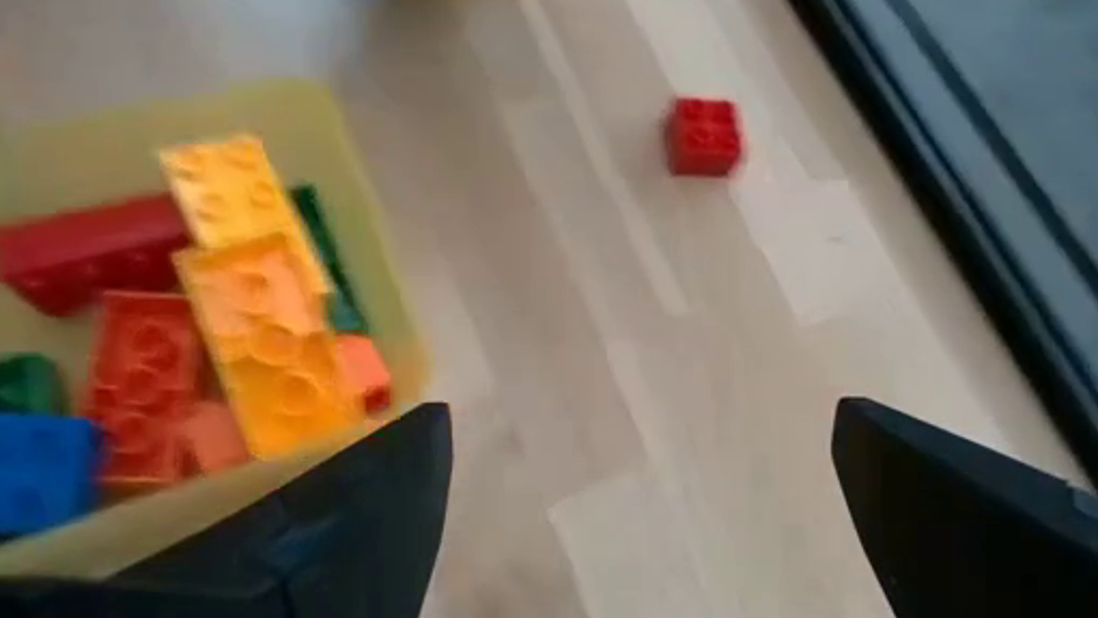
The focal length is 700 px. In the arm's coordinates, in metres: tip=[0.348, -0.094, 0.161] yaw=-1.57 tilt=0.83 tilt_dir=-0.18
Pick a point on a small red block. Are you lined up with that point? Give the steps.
Small red block: pixel (702, 134)
Where the gripper would land if lowered straight down: (516, 570)
Error right in the picture ≈ 0.077 m
Error up in the picture ≈ 0.191 m
Picture right, in the arm's axes = (cos(yaw), sin(yaw)) = (cos(-1.57), sin(-1.57)) = (0.001, -1.000)
Picture up, in the arm's axes = (-sin(yaw), cos(yaw)) = (1.000, 0.001)
Move = error right × picture right + error up × picture up = 0.077 × (0.001, -1.000) + 0.191 × (1.000, 0.001) = (0.191, -0.077) m
Target = tip + move = (0.348, -0.094) + (0.191, -0.077) = (0.539, -0.171) m
Length of the move = √(0.191² + (-0.077)²) = 0.206 m
Lined up (within 0.02 m)? 0.206 ≥ 0.02, so no
